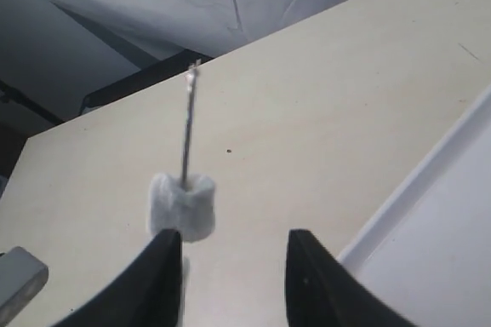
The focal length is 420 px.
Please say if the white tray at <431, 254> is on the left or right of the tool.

right

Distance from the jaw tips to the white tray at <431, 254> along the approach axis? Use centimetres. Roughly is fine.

17 centimetres

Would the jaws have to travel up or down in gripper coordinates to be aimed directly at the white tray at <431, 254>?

down

